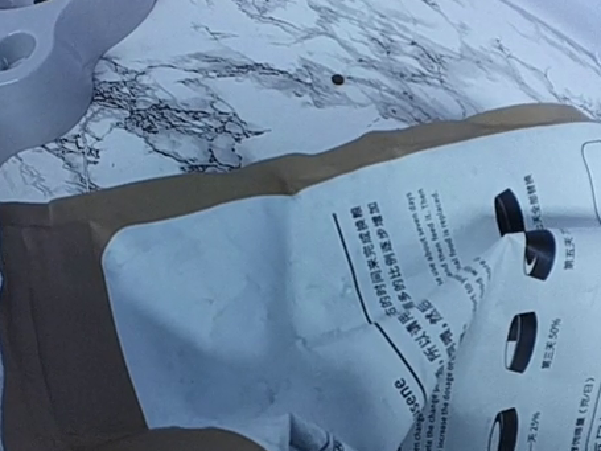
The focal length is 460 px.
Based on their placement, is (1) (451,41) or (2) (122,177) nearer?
(2) (122,177)

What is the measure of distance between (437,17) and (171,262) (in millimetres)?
357

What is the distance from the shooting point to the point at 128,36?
0.31 m

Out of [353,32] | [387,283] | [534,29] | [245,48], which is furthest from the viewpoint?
[534,29]

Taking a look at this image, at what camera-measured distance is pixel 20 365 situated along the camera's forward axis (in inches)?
3.23

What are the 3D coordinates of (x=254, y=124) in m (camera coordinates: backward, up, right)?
(-0.286, 0.064, -0.029)

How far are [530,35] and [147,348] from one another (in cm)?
44.2

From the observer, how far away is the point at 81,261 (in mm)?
100

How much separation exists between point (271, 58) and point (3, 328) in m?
0.27

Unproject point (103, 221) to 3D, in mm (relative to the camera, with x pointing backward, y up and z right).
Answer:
(-106, 1, -49)

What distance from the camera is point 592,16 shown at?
384 mm

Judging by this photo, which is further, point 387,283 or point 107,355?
point 387,283

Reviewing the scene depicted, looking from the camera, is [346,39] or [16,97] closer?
[16,97]

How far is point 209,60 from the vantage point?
0.30 metres

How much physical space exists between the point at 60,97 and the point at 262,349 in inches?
9.15

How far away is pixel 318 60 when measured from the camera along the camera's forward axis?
0.32 metres

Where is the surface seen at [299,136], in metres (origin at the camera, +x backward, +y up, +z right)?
(-0.287, 0.056, 0.000)

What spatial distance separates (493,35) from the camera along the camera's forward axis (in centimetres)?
36.8

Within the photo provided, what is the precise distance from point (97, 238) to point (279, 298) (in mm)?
47

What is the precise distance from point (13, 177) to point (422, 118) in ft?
0.91

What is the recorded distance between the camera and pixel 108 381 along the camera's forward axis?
8.7cm

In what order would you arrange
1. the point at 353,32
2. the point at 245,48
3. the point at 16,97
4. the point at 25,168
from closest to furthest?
the point at 16,97
the point at 25,168
the point at 245,48
the point at 353,32

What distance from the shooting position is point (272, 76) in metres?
0.31
